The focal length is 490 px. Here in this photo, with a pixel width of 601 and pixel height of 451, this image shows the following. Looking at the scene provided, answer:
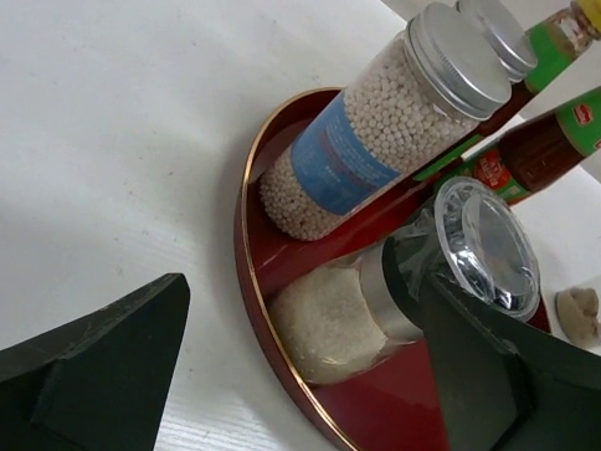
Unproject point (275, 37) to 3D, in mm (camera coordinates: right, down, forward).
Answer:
(-21, -154, 400)

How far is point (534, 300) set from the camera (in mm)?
190

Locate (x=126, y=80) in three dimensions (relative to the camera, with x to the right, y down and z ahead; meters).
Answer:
(-0.104, -0.087, 0.292)

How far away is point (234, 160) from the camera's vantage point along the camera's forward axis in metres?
0.314

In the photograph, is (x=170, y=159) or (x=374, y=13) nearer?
(x=170, y=159)

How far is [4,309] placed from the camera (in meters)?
0.203

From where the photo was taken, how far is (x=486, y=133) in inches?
13.62

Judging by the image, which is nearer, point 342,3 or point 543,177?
point 543,177

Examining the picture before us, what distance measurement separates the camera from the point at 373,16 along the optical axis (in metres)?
0.530

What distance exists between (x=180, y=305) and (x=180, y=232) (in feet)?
0.413

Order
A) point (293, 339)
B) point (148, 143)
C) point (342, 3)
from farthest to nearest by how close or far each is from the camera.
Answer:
point (342, 3) → point (148, 143) → point (293, 339)

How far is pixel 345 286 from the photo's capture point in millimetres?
228

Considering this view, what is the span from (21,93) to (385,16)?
41.8 centimetres

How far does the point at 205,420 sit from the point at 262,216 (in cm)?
12.4

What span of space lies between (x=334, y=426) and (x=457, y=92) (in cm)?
16.8

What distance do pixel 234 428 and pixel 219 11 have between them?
11.70 inches

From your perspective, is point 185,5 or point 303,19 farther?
point 303,19

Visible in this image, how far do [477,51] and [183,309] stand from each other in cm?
17.6

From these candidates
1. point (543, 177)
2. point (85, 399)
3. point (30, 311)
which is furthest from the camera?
point (543, 177)

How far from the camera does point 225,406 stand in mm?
238

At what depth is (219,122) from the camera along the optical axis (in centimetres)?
32.1

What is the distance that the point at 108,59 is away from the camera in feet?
0.956

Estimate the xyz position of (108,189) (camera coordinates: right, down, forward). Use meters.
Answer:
(-0.099, -0.019, 0.254)
